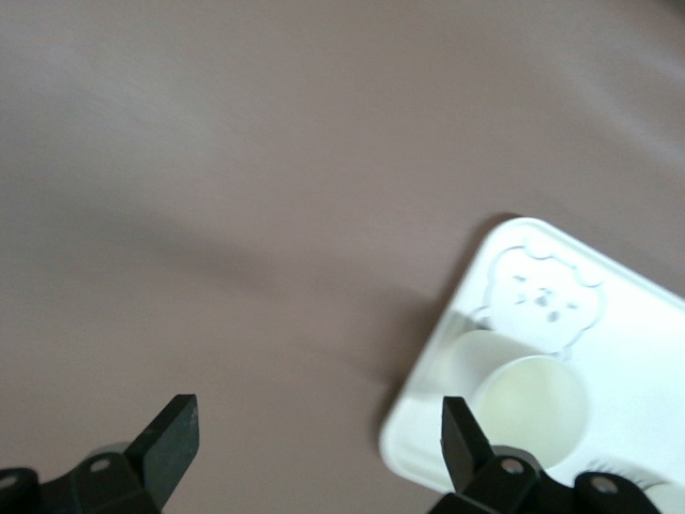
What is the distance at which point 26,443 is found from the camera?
29.6 centimetres

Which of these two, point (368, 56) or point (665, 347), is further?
point (665, 347)

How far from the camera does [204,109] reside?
278 mm

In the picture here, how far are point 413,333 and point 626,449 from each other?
0.22 m

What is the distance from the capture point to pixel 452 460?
0.14 metres

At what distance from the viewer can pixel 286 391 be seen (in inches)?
12.20

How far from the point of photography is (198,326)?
0.30 m

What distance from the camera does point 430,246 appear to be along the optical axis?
0.31 metres

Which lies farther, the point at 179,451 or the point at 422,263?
the point at 422,263

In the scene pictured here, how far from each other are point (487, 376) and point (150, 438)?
0.19 meters

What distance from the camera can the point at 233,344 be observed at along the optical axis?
30.1 centimetres

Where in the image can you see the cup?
(524, 402)

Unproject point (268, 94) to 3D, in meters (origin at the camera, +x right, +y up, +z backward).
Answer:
(-0.053, 0.113, -0.280)

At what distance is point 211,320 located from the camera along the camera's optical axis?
0.30 meters

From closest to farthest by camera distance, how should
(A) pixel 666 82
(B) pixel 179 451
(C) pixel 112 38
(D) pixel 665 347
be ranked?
1. (B) pixel 179 451
2. (C) pixel 112 38
3. (A) pixel 666 82
4. (D) pixel 665 347

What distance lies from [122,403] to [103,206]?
142 mm

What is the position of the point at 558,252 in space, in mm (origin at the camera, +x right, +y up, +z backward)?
(161, 7, -313)

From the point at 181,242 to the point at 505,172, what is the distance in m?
0.24
